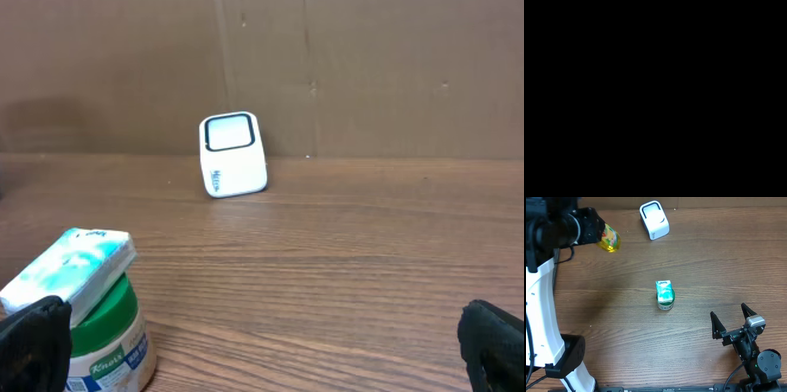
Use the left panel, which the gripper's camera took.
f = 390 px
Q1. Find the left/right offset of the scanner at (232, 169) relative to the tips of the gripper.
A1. 63 mm to the left

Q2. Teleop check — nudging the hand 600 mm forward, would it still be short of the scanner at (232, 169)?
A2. no

